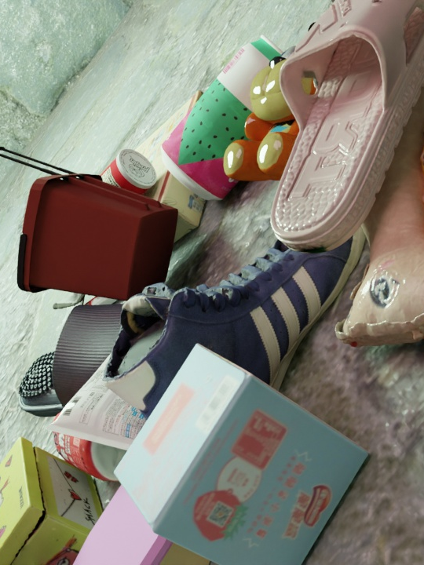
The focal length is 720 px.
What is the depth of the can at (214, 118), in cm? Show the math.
Opposite edges: (279, 52), (177, 180)
Physical size ≈ 17.3 cm
Size in the image = √((279 − 177)² + (180 − 52)²) = 164 px
Distance from the camera = focal length × physical size / size in the image = 720 × 17.3 / 164 = 76.0 cm
